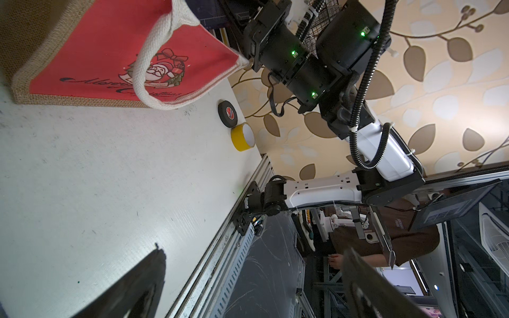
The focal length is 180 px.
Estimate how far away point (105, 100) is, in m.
0.298
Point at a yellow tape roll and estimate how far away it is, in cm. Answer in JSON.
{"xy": [242, 136], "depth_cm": 60.3}
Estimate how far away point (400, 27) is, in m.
0.535
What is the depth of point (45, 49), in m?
0.175
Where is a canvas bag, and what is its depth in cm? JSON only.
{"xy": [73, 45], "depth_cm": 18.5}
